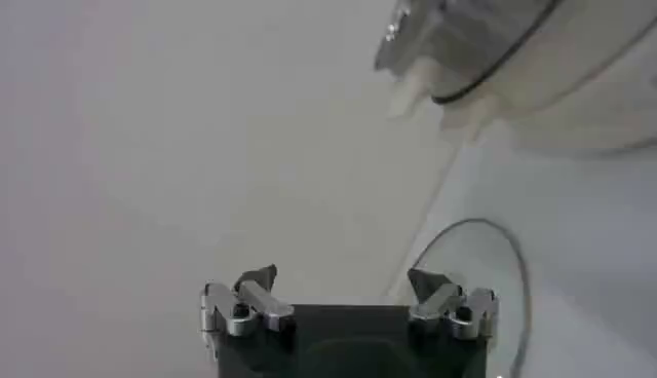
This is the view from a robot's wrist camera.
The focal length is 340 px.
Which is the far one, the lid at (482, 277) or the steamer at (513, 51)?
The lid

